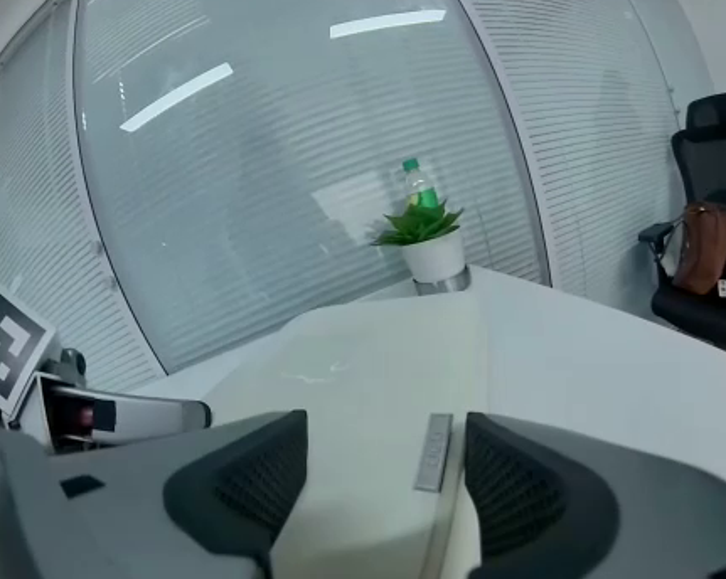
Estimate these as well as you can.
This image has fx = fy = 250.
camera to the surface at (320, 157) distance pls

Roughly 51 centimetres.

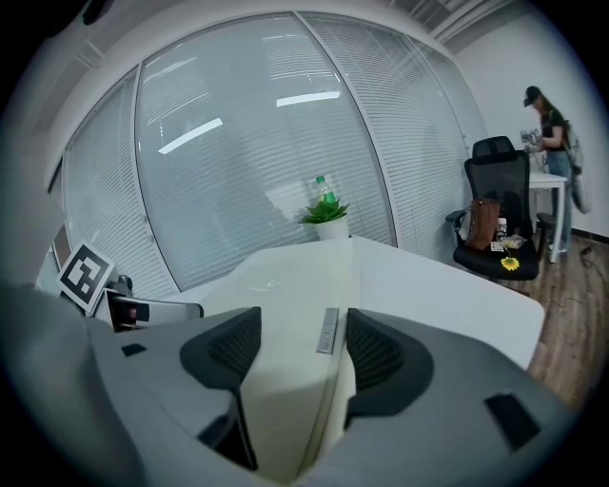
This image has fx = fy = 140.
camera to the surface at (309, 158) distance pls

Roughly 53 centimetres.

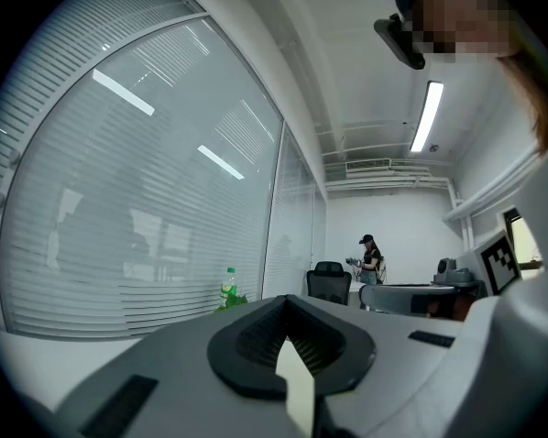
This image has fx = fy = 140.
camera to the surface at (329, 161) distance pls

Roughly 281 centimetres.

